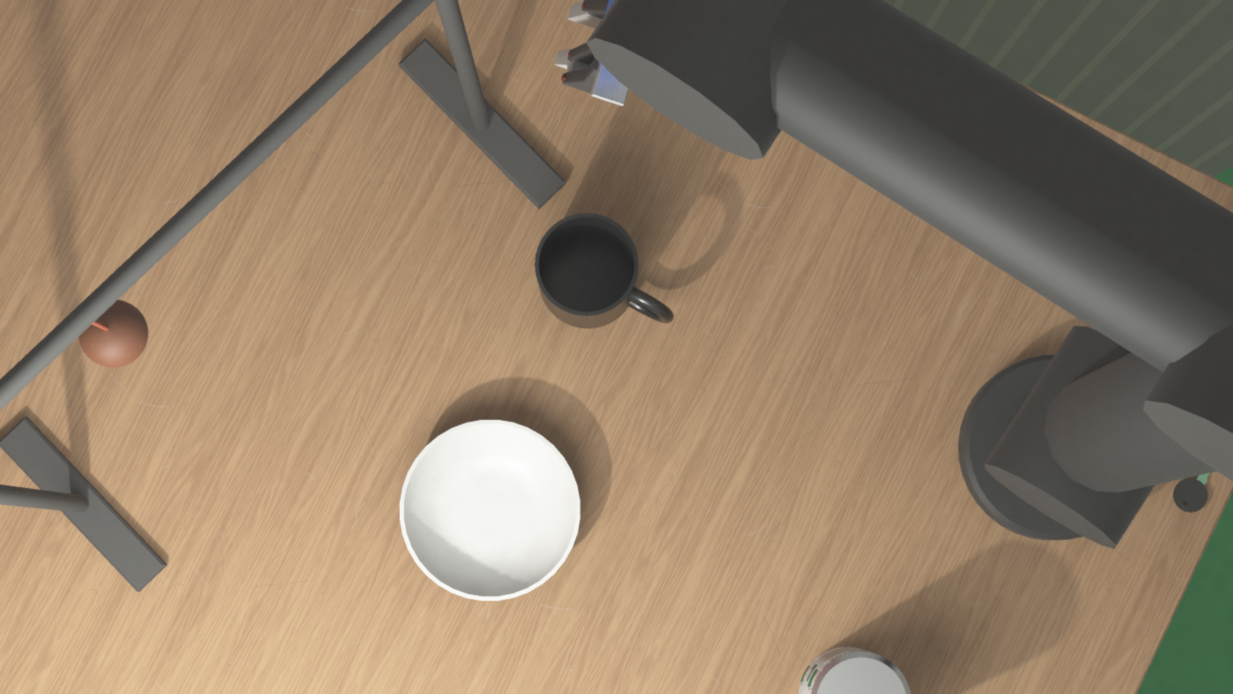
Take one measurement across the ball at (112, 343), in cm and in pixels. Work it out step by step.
Real span ≈ 4.1 cm
Edge pixels: (93, 361), (142, 315)
Apparent span = sqrt((142 - 93)^2 + (361 - 315)^2) = 67 px
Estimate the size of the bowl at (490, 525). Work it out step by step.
Real span ≈ 13.7 cm
Edge pixels: (490, 420), (490, 600)
Apparent span = 600 - 420 = 180 px
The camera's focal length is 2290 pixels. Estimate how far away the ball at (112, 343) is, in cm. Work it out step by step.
Distance from the camera = focal length * real span / apparent span = 2290 * 4.1 / 67 = 140.1 cm
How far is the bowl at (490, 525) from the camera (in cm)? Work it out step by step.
Distance from the camera = focal length * real span / apparent span = 2290 * 13.7 / 180 = 174.3 cm
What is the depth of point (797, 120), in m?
1.15
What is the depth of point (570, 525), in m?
1.75
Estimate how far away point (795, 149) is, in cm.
181.0
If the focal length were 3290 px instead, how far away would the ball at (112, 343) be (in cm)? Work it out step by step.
Distance from the camera = focal length * real span / apparent span = 3290 * 4.1 / 67 = 201.3 cm
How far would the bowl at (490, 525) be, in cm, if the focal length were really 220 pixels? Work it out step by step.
Distance from the camera = focal length * real span / apparent span = 220 * 13.7 / 180 = 16.7 cm
